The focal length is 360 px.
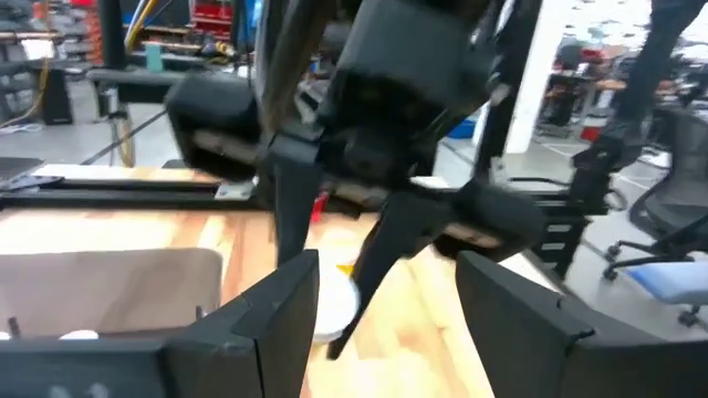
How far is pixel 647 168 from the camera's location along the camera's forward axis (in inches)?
157.01

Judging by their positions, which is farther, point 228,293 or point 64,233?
point 64,233

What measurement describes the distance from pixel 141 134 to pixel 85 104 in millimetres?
1102

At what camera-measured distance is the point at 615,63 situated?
14.769 ft

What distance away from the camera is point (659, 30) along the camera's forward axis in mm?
580

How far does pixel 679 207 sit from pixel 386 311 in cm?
232.4

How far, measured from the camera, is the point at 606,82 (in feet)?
15.140

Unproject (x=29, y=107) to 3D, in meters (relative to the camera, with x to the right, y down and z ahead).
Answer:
(-3.143, -0.906, 3.398)

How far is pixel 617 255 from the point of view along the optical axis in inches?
89.08

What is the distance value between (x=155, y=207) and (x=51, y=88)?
13.187 ft

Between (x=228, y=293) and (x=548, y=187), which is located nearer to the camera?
(x=228, y=293)

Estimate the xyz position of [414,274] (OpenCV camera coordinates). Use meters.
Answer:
(0.072, 0.091, 0.449)

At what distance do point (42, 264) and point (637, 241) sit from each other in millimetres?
3095

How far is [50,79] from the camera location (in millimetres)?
3363

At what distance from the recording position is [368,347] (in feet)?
1.095

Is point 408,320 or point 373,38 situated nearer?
point 373,38

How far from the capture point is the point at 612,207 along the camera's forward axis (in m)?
0.720
